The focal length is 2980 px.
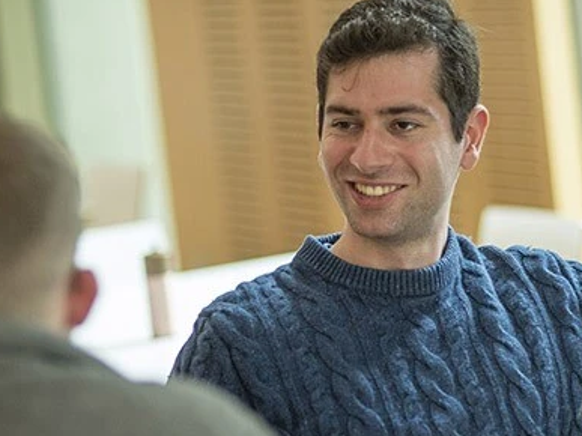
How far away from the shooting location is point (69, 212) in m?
2.45

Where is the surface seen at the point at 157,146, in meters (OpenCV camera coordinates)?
(-0.58, -0.31, 12.87)

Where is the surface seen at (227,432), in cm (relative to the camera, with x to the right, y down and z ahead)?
(-5, 16, 224)

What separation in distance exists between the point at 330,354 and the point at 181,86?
309 inches

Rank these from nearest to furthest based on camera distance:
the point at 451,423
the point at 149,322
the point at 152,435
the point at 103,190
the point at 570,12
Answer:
1. the point at 152,435
2. the point at 451,423
3. the point at 149,322
4. the point at 570,12
5. the point at 103,190

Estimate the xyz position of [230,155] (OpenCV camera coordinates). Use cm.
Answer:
(-23, -24, 1157)

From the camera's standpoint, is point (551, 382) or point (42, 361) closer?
point (42, 361)

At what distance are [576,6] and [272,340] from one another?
15.5 feet

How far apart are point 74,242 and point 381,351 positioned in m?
1.66

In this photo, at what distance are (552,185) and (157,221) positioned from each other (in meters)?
4.37

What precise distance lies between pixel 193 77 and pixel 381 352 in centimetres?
769

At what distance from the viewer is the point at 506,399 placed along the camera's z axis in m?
4.11

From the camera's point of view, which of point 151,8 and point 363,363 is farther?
point 151,8

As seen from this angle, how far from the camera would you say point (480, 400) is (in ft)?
13.4

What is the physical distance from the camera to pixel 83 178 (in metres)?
12.7

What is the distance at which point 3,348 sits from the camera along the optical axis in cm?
226

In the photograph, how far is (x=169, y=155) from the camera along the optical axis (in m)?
12.1

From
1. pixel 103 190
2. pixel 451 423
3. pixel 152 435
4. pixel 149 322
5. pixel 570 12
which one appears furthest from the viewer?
pixel 103 190

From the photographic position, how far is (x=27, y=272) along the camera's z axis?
2.37m

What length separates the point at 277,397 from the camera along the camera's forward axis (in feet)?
13.2

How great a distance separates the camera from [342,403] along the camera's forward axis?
13.2 ft

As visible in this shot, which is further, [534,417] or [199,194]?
[199,194]

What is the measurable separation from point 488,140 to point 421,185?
4878 millimetres
